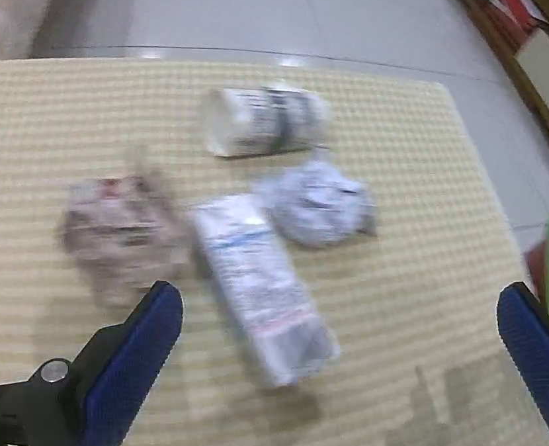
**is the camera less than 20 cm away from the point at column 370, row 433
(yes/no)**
No

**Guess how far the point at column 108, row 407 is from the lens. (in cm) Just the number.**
7.6

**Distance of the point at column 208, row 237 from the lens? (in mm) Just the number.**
227

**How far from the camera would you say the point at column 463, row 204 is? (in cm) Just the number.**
35.3

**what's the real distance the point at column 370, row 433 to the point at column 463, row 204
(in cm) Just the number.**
22.7

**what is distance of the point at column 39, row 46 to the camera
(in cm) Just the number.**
56.7

